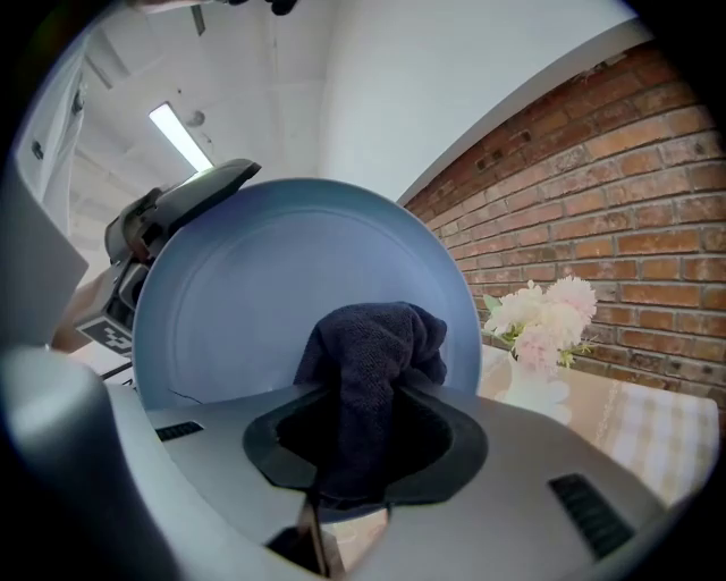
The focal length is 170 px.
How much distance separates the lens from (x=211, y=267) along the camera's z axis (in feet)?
0.41

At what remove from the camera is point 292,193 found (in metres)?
0.14

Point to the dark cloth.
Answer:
[373, 347]

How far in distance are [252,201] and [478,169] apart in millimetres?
820

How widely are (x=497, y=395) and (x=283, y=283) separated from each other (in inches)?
22.17

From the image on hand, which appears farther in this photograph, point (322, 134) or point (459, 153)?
point (322, 134)

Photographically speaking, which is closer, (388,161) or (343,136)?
(388,161)

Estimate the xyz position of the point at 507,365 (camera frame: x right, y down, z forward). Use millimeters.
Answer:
(469, 251, 433)

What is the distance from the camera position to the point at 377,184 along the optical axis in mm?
1093

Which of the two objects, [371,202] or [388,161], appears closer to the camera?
[371,202]

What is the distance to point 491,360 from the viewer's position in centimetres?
49.4

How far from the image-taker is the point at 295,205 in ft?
0.47

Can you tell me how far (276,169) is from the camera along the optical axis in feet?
9.16

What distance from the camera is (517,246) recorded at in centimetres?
50.5

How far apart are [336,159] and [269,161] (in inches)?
72.33

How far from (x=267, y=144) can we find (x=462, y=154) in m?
3.12

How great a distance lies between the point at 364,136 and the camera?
0.99 metres

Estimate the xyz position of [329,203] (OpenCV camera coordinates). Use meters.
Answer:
(-0.032, -0.080, 0.149)
